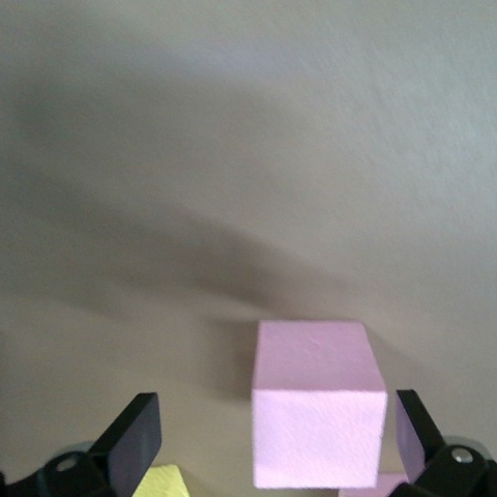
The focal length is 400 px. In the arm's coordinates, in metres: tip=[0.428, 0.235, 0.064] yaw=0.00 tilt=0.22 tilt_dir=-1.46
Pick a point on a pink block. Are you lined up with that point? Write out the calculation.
Pink block: at (319, 396)
Going straight down, the gripper lands at: (280, 344)
Gap right in the image ~ 0.018 m
Gap up in the image ~ -0.009 m
Image right, in the arm's axes = (cos(yaw), sin(yaw)) = (cos(0.00), sin(0.00)) = (1.000, 0.000)
Image up, in the arm's axes = (-sin(yaw), cos(yaw)) = (0.000, 1.000)
Move = gap right * image right + gap up * image up = 0.018 * (1.000, 0.000) + (-0.009) * (0.000, 1.000) = (0.018, -0.009) m
Target = tip + move = (0.428, 0.235) + (0.018, -0.009) = (0.446, 0.226) m
Length of the move = sqrt(0.018**2 + (-0.009)**2) = 0.02012 m
Lined up (within 0.02 m)? 0.02012 >= 0.02, so no
